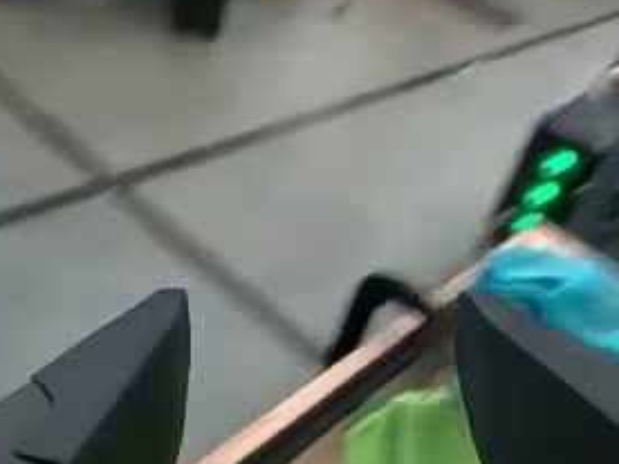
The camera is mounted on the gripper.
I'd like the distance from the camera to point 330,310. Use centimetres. Approx. 209.8 centimetres
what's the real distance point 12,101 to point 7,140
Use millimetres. Approx. 277 millimetres
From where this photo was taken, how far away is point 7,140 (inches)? Approx. 93.6 inches
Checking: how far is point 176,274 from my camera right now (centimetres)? Approx. 204.8 centimetres
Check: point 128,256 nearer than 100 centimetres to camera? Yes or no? No
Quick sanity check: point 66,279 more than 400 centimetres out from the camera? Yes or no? No
